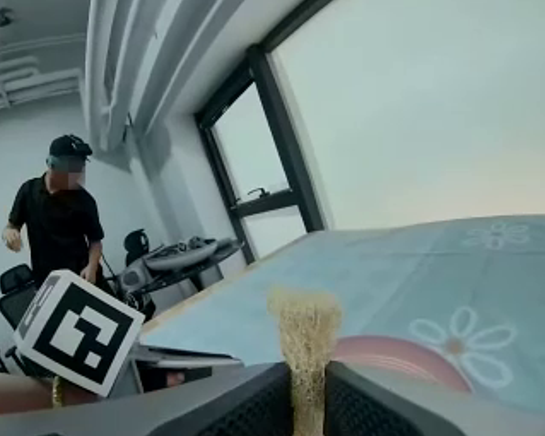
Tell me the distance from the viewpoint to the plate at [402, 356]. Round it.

Somewhere near 25 cm.

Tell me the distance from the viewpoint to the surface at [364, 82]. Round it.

Somewhere near 102 cm.

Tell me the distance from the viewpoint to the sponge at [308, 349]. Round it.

Somewhere near 10 cm.

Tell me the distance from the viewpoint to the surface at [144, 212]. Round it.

Somewhere near 264 cm.

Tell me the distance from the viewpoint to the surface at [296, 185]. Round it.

Somewhere near 145 cm.

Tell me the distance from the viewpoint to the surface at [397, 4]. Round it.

Somewhere near 78 cm.

